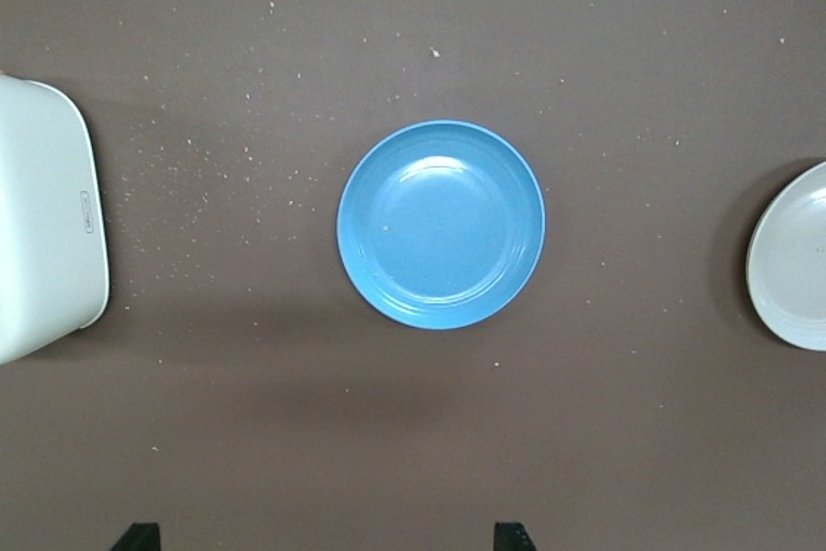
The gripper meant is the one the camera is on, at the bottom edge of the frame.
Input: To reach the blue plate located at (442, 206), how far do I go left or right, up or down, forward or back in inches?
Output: 3.3 to the right, then 5.5 up, then 15.7 forward
